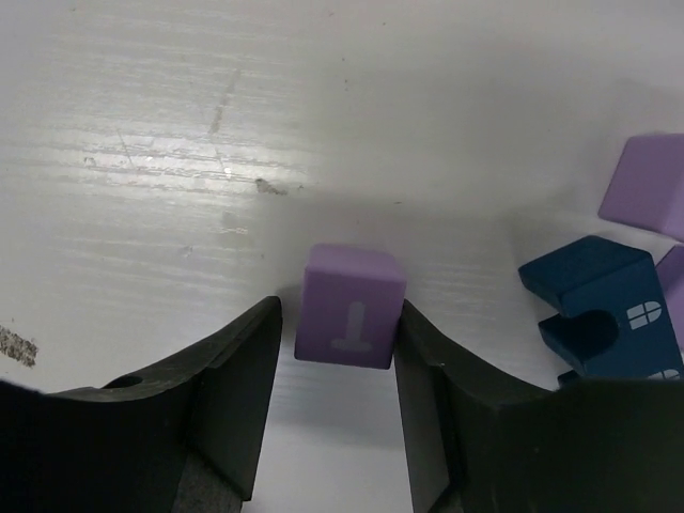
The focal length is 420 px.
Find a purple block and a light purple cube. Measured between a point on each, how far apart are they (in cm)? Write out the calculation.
Purple block: pixel (644, 197), depth ≈ 12.8 cm
Light purple cube: pixel (355, 288), depth ≈ 12.2 cm
Offset across the image ≈ 9.3 cm
Depth offset = 12.8 - 12.2 = 0.6 cm
Straight-line distance = √(offset across the image² + depth offset²) = √(9.3² + 0.6²) = 9.3 cm
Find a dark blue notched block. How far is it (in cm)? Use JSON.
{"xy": [611, 330], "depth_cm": 12.8}
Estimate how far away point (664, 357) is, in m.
0.129
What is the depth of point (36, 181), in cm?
13.8
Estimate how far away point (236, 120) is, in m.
0.136
